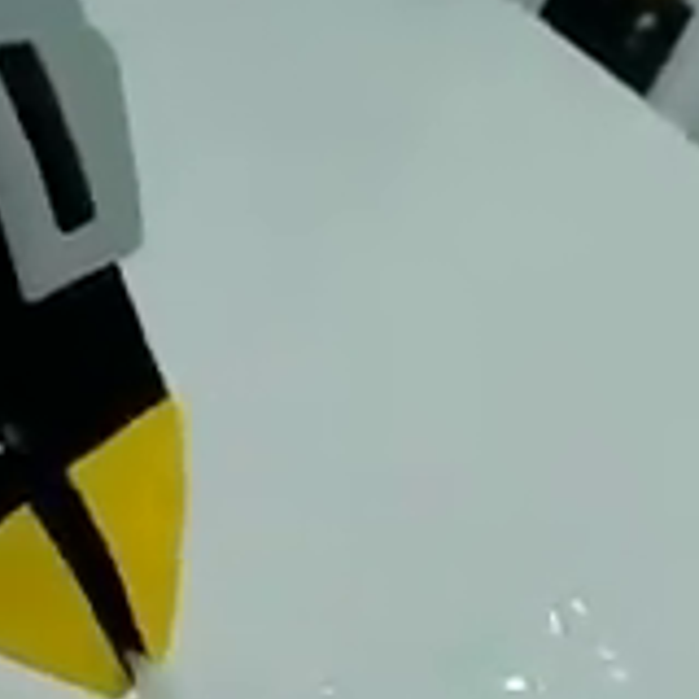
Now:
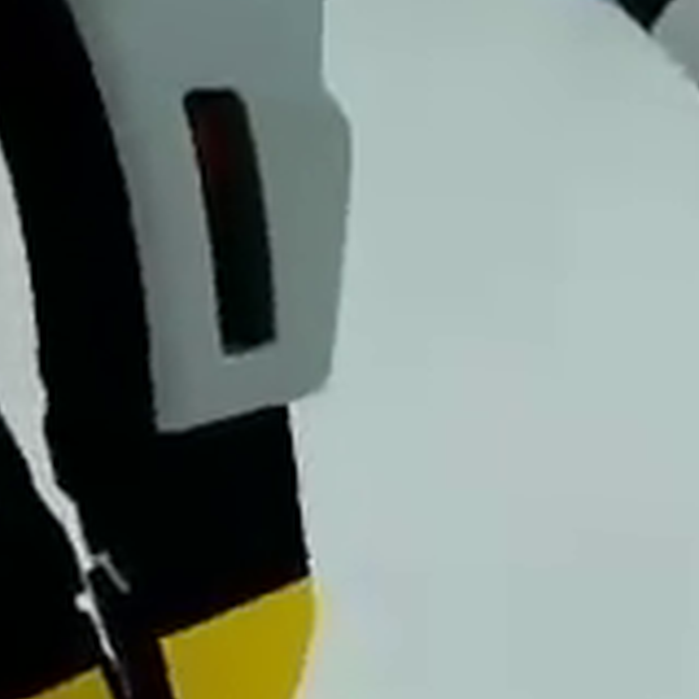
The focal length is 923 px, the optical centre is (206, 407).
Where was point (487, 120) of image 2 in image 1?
[327, 75]
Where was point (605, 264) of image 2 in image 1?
[463, 187]
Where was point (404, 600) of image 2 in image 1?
[325, 510]
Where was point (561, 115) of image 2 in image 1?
[399, 60]
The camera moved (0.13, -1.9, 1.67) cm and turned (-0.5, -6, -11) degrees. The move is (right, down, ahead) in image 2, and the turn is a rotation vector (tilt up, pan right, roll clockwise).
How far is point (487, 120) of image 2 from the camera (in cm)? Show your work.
Match in image 1: (327, 75)
Lens distortion: too large to triangulate
Depth ≈ 60.1 cm
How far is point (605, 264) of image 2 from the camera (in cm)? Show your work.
Match in image 1: (463, 187)
Lens distortion: too large to triangulate
Depth ≈ 52.8 cm
